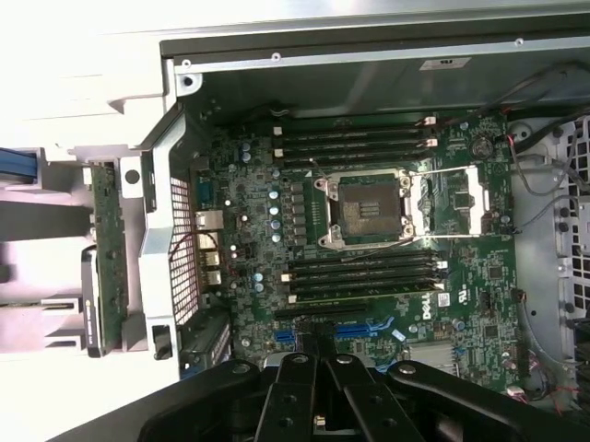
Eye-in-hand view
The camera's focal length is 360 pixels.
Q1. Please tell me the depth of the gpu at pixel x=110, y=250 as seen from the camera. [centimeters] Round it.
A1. 31

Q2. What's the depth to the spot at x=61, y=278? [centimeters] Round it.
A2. 36

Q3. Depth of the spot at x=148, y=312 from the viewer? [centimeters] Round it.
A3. 20

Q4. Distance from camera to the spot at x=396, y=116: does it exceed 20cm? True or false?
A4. True

